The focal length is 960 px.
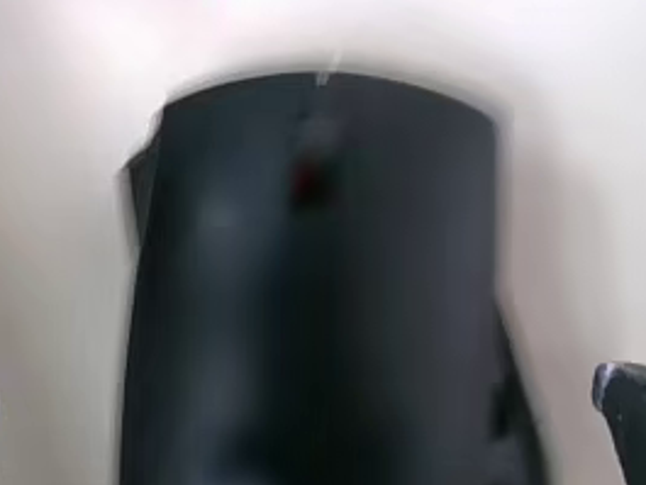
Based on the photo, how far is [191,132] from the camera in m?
0.155

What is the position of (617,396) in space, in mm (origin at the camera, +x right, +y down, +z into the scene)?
(31, 16, 104)

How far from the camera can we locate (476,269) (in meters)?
0.152

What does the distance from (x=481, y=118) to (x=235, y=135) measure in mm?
41

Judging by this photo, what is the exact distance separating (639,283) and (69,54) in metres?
0.117

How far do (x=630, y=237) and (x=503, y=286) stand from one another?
0.024 metres

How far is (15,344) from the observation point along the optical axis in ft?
0.565

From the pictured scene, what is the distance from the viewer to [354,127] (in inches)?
5.89

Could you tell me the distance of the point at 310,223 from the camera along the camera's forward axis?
0.143 metres

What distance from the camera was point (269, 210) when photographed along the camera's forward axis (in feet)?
0.473

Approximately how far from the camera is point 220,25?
0.634 feet

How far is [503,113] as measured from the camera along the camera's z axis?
187 millimetres

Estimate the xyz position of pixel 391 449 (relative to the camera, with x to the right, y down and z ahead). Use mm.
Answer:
(9, 28, 131)

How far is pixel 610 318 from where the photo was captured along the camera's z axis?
17.6cm

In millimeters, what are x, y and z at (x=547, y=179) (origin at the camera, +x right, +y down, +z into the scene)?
(41, -11, 183)
